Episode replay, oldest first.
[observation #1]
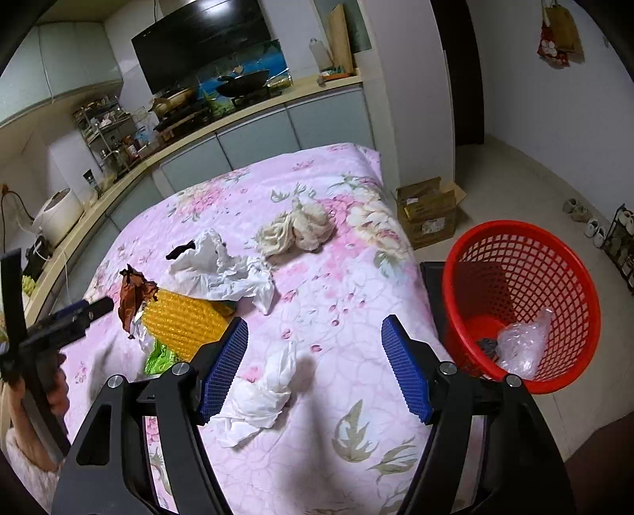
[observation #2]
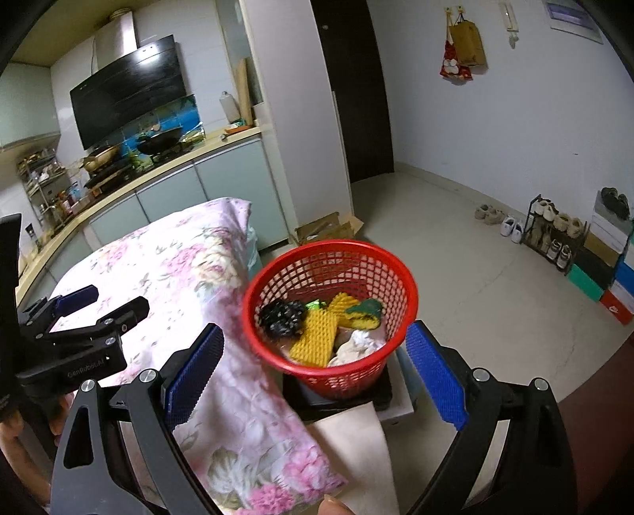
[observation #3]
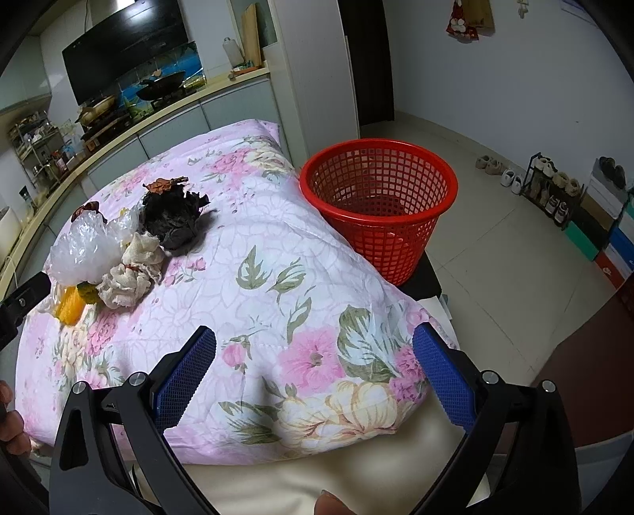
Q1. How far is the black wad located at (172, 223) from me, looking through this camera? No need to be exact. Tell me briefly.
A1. Roughly 0.20 meters from the viewpoint.

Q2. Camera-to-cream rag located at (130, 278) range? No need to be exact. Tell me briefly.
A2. Depth: 0.19 meters.

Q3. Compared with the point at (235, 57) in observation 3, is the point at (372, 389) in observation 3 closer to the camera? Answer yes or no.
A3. Yes.

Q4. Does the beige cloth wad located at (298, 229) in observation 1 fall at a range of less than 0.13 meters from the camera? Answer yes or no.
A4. No.

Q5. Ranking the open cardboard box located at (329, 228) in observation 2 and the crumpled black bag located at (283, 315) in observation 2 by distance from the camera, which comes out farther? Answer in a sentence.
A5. That's the open cardboard box.

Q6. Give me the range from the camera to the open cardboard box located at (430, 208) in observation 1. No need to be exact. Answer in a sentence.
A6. The open cardboard box located at (430, 208) in observation 1 sits about 0.98 meters away.

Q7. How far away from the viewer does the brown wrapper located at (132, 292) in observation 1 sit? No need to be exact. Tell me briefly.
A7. Somewhere near 0.25 meters.

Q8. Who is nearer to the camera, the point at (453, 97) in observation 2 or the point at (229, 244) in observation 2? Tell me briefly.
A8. The point at (229, 244) in observation 2, it seems.

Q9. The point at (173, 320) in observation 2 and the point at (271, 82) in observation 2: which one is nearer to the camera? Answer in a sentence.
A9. The point at (173, 320) in observation 2 is closer to the camera.

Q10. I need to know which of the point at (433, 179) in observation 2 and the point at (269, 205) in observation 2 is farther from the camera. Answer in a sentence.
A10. The point at (433, 179) in observation 2 is farther.

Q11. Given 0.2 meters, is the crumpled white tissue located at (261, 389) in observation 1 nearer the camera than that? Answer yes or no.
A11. Yes.

